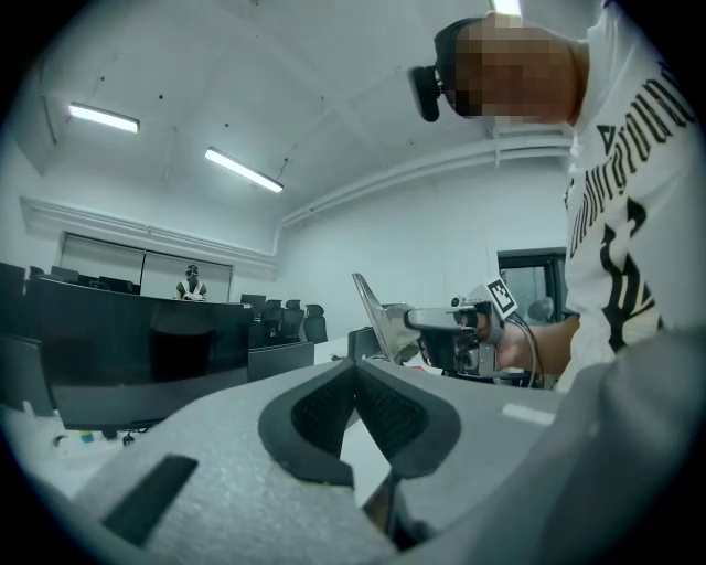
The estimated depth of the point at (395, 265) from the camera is 2.24 meters.
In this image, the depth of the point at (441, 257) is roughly 1.88 meters.
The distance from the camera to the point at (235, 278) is 3.19 meters.
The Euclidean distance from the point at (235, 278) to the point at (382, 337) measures 3.95 meters.
